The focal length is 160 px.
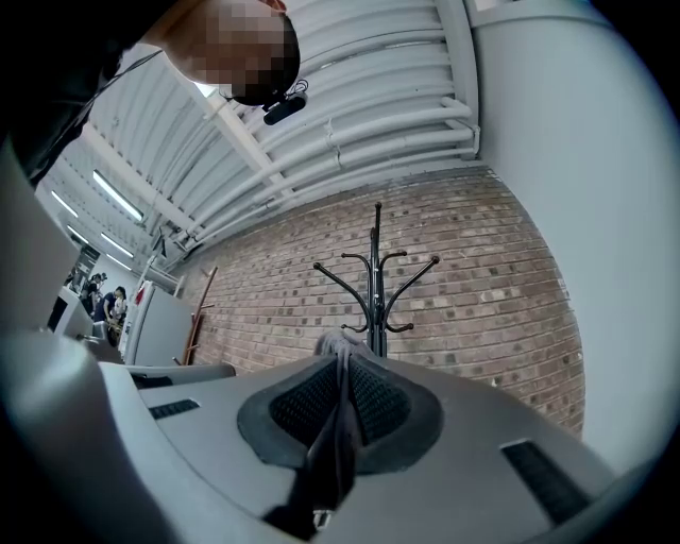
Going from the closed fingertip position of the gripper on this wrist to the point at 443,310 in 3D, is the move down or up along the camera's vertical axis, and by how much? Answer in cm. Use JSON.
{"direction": "down", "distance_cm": 11.1}

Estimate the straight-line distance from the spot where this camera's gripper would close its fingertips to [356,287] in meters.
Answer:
0.719

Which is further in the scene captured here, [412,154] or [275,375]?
[412,154]

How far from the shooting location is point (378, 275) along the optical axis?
503 mm

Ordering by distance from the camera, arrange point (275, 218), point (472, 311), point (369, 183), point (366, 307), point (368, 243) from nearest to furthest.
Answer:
point (366, 307) → point (472, 311) → point (368, 243) → point (369, 183) → point (275, 218)

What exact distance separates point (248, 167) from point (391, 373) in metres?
2.075

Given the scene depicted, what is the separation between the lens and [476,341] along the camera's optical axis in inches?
19.67

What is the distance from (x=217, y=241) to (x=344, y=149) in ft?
7.136

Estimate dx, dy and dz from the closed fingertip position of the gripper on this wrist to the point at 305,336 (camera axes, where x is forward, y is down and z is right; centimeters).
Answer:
(68.9, 28.1, -18.3)

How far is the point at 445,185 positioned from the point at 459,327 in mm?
961

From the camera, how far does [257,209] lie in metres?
1.480

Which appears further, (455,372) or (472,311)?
(472,311)

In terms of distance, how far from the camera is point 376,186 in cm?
118.7

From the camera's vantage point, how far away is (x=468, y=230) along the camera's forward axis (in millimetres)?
728

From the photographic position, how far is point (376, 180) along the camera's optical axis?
122.0 cm

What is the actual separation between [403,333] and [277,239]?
119.9 centimetres

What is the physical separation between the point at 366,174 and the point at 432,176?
0.537 metres

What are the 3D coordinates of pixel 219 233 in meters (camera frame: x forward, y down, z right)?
(1.900, -0.554, -1.720)

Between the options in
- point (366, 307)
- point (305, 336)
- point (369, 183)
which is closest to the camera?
point (366, 307)

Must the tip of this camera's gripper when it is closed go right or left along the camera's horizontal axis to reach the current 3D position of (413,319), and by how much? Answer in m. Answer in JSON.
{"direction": "right", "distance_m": 0.319}

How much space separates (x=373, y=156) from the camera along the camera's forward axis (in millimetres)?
988

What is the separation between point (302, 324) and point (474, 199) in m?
1.301

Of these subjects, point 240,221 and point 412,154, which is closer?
point 412,154

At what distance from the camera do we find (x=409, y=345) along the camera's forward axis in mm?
600

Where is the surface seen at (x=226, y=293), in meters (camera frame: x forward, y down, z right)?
(1.272, 0.194, -1.047)

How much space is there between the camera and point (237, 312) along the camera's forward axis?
1.091 m

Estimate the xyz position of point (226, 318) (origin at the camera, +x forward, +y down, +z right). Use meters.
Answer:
(1.119, 0.373, -0.938)
